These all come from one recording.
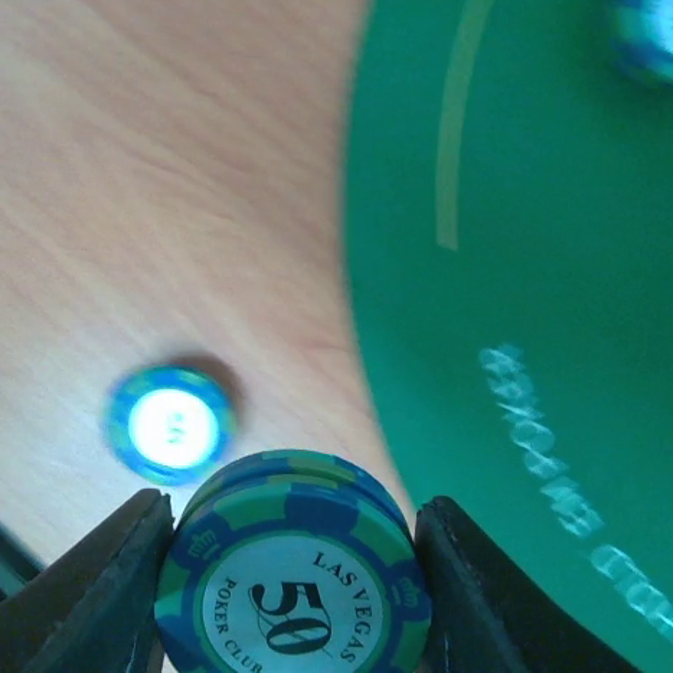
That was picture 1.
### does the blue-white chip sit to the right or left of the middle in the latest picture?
Left.

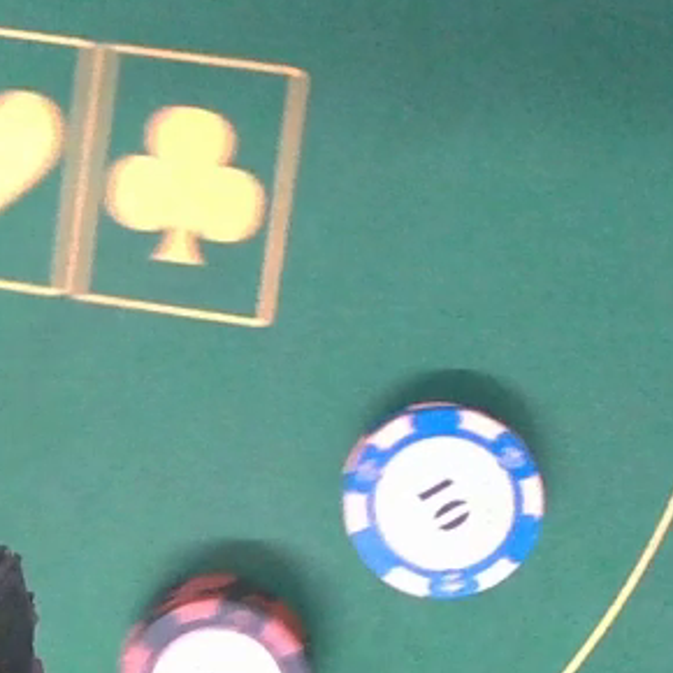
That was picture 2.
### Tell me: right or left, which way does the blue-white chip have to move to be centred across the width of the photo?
Left.

